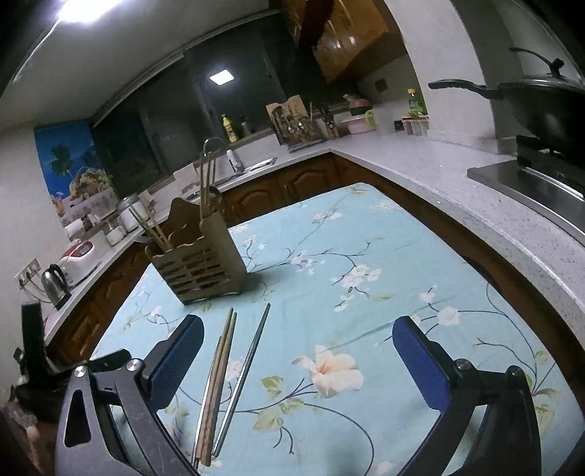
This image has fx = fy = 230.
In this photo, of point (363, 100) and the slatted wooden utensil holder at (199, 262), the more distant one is point (363, 100).
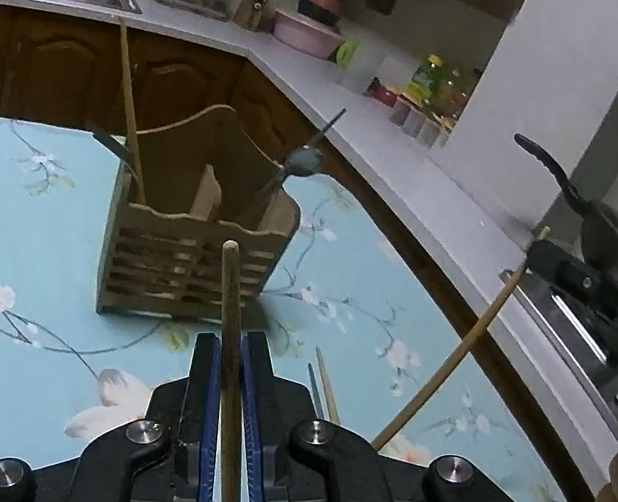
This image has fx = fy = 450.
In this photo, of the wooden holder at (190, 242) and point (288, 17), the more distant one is point (288, 17).
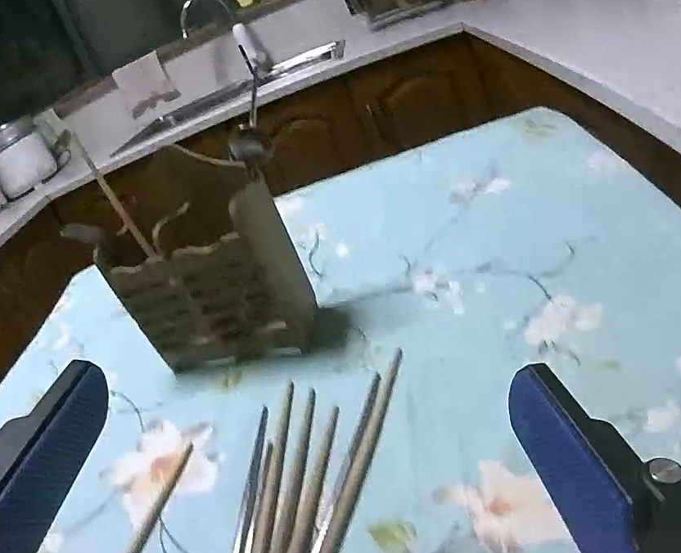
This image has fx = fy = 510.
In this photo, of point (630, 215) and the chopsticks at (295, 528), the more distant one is point (630, 215).
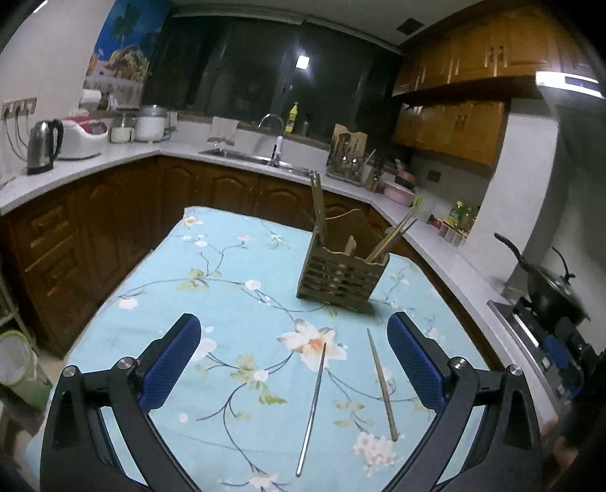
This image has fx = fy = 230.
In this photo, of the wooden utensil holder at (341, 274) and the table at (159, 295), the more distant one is the wooden utensil holder.
